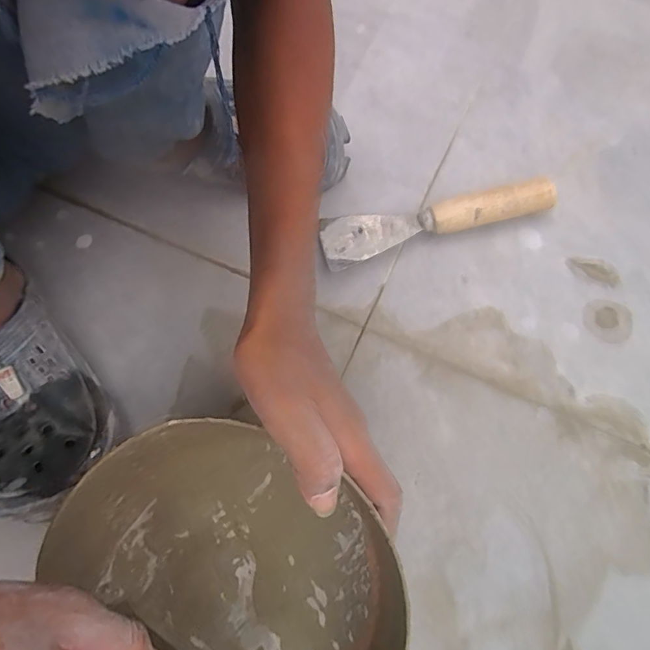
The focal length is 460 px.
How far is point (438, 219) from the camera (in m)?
0.41
